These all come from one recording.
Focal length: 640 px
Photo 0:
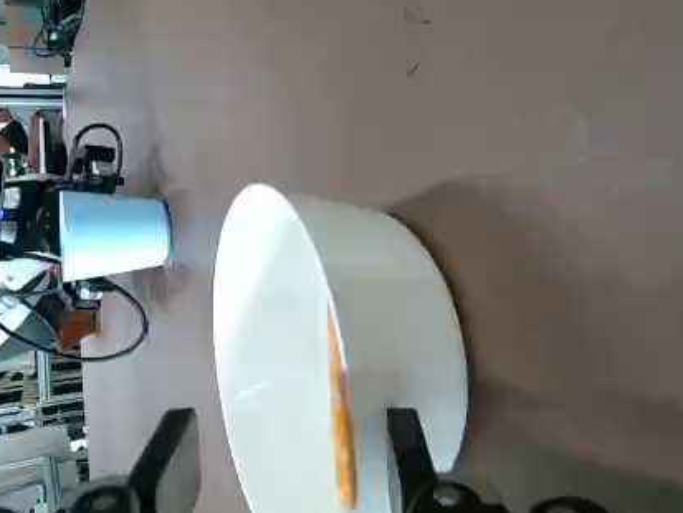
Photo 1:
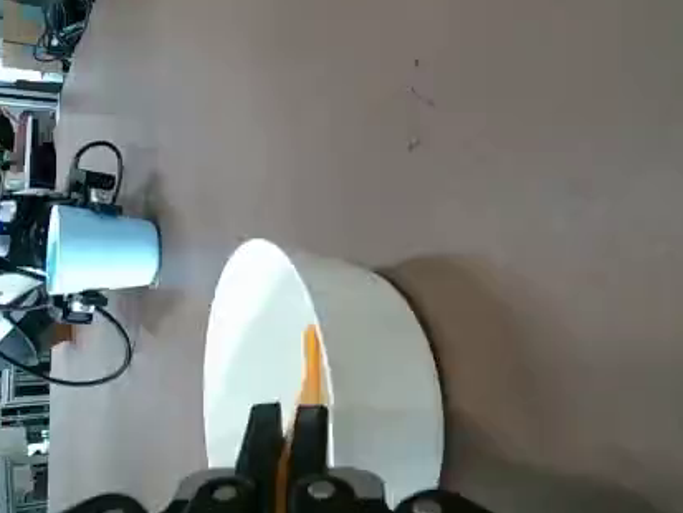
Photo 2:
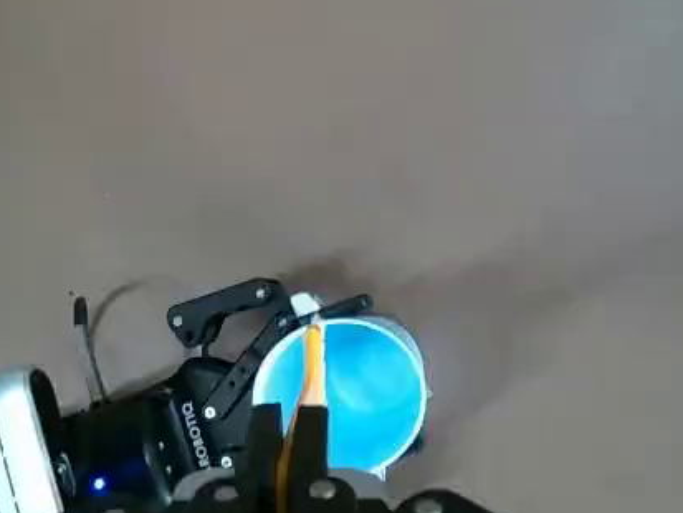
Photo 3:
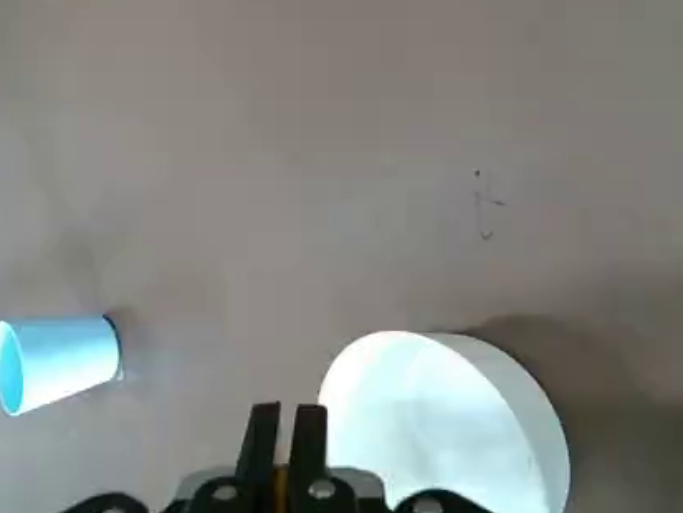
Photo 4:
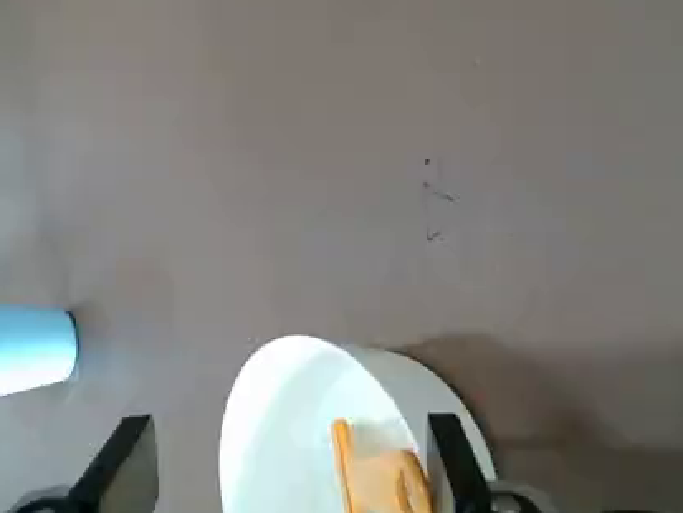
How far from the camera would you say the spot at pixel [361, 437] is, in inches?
Approximately 10.4 inches.
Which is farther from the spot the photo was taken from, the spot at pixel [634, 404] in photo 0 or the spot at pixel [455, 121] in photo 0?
The spot at pixel [455, 121] in photo 0.
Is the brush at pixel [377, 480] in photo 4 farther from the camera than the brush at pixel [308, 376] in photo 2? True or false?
True.
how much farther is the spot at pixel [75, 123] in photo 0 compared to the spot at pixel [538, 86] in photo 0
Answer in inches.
Approximately 43.8 inches.
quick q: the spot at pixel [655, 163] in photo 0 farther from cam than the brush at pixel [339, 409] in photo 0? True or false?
False.
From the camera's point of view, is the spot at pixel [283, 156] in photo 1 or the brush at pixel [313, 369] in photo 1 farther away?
The spot at pixel [283, 156] in photo 1.
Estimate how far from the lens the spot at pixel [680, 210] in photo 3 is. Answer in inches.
Approximately 9.2 inches.
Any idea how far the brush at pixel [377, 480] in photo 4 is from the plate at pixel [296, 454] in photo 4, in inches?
Approximately 2.0 inches.
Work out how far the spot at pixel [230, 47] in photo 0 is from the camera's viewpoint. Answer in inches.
Approximately 14.5 inches.
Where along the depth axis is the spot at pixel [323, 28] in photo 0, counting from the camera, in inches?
Approximately 10.2 inches.
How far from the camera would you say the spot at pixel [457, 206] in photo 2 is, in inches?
Approximately 14.2 inches.
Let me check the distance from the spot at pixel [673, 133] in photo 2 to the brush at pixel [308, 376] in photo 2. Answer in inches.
Approximately 10.7 inches.
